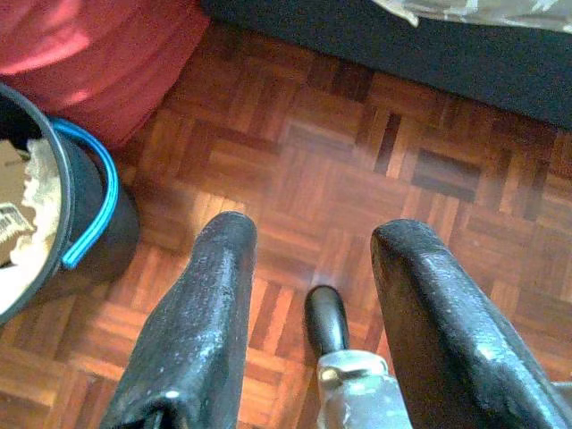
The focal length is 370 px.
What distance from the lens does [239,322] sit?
6.8 centimetres

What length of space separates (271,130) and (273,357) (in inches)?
16.85

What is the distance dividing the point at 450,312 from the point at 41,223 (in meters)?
0.53

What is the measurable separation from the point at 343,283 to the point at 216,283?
626 mm

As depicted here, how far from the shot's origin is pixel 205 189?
2.254 feet

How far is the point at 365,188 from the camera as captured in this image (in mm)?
693

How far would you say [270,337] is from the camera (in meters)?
0.66

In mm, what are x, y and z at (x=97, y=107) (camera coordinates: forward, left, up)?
(532, 283, 160)

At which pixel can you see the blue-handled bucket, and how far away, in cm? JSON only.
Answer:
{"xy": [98, 224], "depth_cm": 41.4}

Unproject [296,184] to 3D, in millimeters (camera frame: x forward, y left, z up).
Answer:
(691, -16, 58)

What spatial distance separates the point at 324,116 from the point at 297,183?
0.15 meters

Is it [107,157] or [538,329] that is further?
[538,329]

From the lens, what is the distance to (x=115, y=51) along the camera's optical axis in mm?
487

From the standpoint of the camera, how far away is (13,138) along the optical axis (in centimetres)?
45.6

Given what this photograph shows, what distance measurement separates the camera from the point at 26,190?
45.8 centimetres

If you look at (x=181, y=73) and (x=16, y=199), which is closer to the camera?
(x=16, y=199)

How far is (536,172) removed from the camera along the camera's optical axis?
0.71 metres

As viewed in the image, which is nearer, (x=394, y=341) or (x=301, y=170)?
(x=394, y=341)
